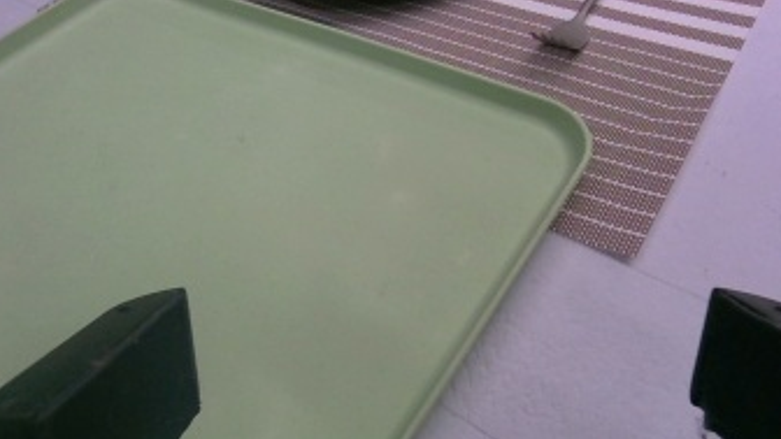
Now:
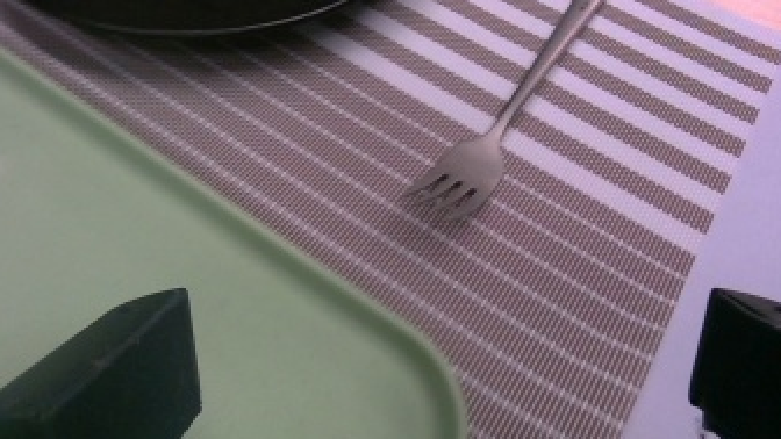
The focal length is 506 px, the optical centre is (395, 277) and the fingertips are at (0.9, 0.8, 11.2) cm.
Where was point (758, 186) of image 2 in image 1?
[779, 20]
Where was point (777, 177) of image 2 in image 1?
out of view
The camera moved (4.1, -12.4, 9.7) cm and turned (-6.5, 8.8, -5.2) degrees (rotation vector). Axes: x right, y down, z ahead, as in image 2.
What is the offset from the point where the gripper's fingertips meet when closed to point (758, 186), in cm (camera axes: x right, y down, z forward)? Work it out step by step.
In image 1: (779, 20)
Lens distortion: small
With the camera's turn undone = (779, 20) rotated by (6.5, -8.8, 5.2) degrees = (709, 6)
Disparity in y = 6 - 186 = -180 px
Pixels from centre = 6 - 277 = -271 px
Depth = (focal length * move down - pixels from centre * move ahead) / disparity = (506 * (-12.4) - (-271) * 9.7) / (-180) = (-6274.4 - (-2628.7)) / (-180) = -3645.7 / (-180) = 20.3 cm
Right of the camera: about 14.8 cm
Down from the camera: about -3.7 cm
Offset = (right, down, depth) - fingertips = (14.8, -3.7, 20.3) - (0.9, 0.8, 11.2) = (13.9, -4.5, 9.1) cm
Would the fingertips close on that exact spot? no
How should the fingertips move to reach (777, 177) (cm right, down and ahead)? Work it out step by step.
In image 1: out of view, so can't triangulate
Estimated depth: about 20.2 cm
Right of the camera: about 15.4 cm
Down from the camera: about -4.0 cm
Offset = (right, down, depth) - fingertips = (15.4, -4.0, 20.2) - (0.9, 0.8, 11.2) = (14.5, -4.8, 9.0) cm
Would the fingertips close on that exact spot? no
